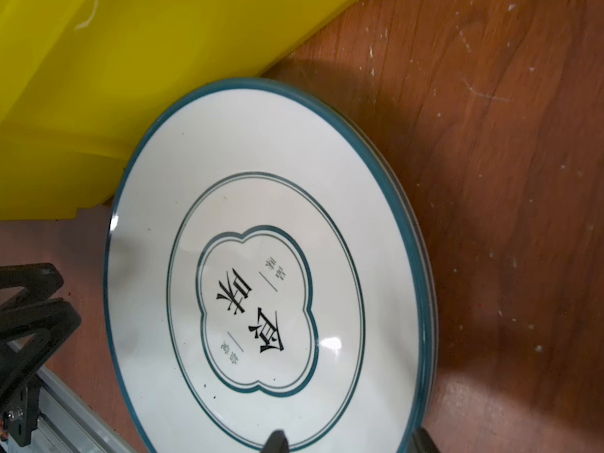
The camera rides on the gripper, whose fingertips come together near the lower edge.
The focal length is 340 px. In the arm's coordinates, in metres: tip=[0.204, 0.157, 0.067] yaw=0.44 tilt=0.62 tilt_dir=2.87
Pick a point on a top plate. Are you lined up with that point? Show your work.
Top plate: pixel (271, 302)
Spot straight below the gripper: (396, 386)
Gap right in the picture ~ -0.068 m
Gap up in the picture ~ 0.023 m
Picture right, in the arm's axes = (cos(yaw), sin(yaw)) = (cos(0.44), sin(0.44)) = (0.905, 0.426)
Picture up, in the arm's axes = (-sin(yaw), cos(yaw)) = (-0.426, 0.905)
Move = gap right * picture right + gap up * picture up = -0.068 * (0.905, 0.426) + 0.023 * (-0.426, 0.905) = (-0.071, -0.008) m
Target = tip + move = (0.204, 0.157) + (-0.071, -0.008) = (0.133, 0.149) m
Distance to move = sqrt((-0.071)**2 + (-0.008)**2) = 0.071 m
Lined up (within 0.02 m)? 0.071 >= 0.02, so no
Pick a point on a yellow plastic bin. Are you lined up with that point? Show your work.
Yellow plastic bin: pixel (30, 80)
Spot straight below the gripper: (396, 386)
Gap right in the picture ~ -0.113 m
Gap up in the picture ~ 0.106 m
Picture right, in the arm's axes = (cos(yaw), sin(yaw)) = (cos(0.44), sin(0.44)) = (0.905, 0.426)
Picture up, in the arm's axes = (-sin(yaw), cos(yaw)) = (-0.426, 0.905)
Move = gap right * picture right + gap up * picture up = -0.113 * (0.905, 0.426) + 0.106 * (-0.426, 0.905) = (-0.147, 0.048) m
Target = tip + move = (0.204, 0.157) + (-0.147, 0.048) = (0.057, 0.205) m
Distance to move = sqrt((-0.147)**2 + 0.048**2) = 0.155 m
Lined up (within 0.02 m)? 0.155 >= 0.02, so no
